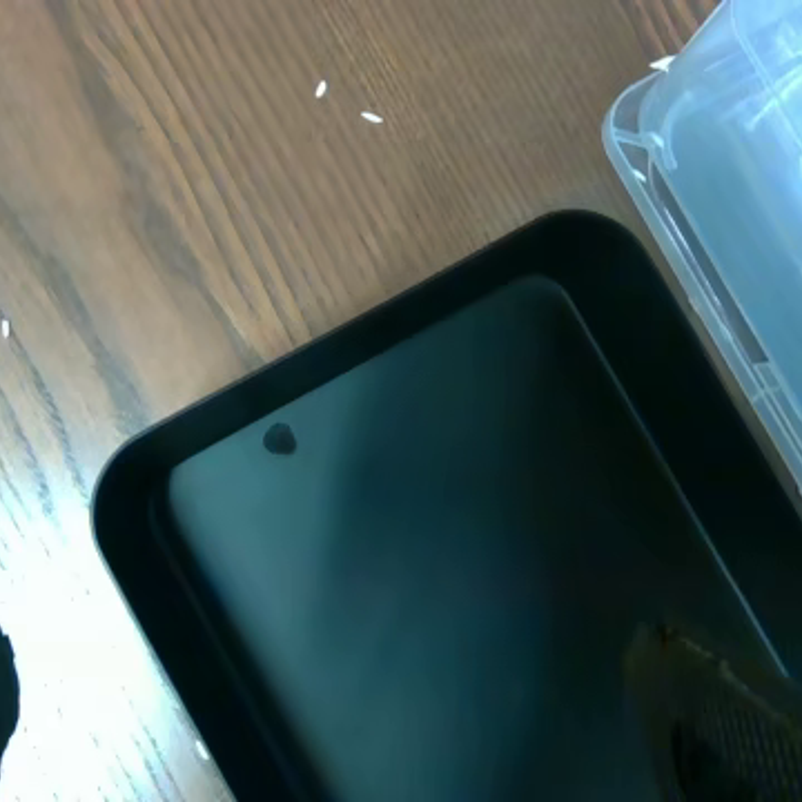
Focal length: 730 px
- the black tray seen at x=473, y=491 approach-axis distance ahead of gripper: 14.5 centimeters
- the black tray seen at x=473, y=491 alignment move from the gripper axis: 5.5 centimeters to the right, 6.8 centimeters down
